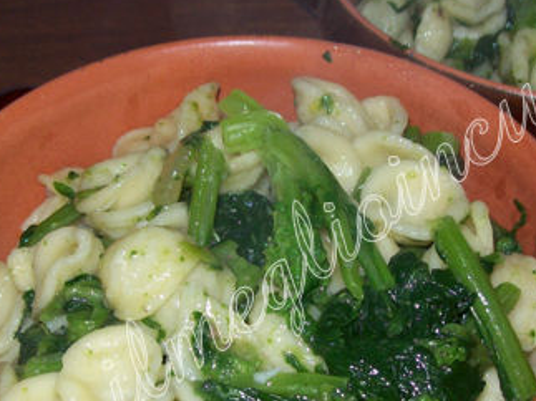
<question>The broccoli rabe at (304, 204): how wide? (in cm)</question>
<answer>2.3</answer>
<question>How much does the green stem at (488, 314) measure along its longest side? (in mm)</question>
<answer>46</answer>
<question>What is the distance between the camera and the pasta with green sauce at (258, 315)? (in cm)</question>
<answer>30.1</answer>
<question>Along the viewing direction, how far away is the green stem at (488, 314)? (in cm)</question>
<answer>30.2</answer>
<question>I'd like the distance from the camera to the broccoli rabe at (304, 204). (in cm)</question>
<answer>31.1</answer>
